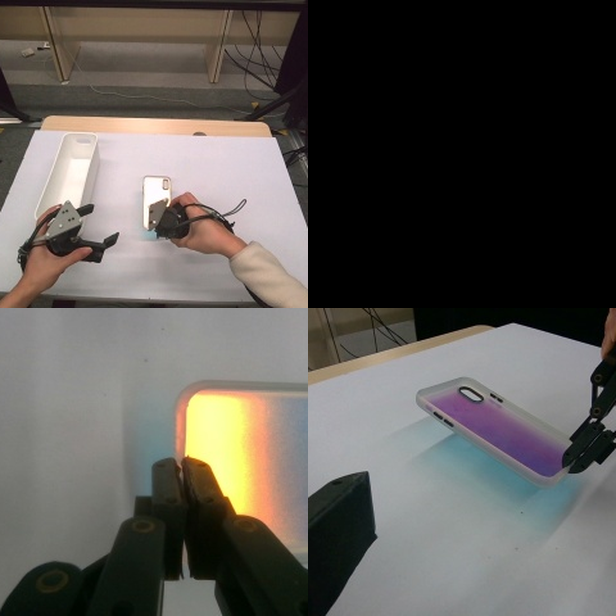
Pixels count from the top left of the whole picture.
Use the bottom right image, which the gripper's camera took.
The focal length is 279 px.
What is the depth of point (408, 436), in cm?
30.7
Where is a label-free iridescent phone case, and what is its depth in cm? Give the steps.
Location: (497, 431)
Edges: (430, 386), (561, 466)
Size in pixels = sqrt((561 - 430)**2 + (466 - 386)**2) = 153 px
Physical size ~ 14.5 cm
Depth = focal length * physical size / size in pixels = 279 * 14.5 / 153 = 26.4 cm
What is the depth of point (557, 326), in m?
1.10
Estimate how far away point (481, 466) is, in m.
0.28
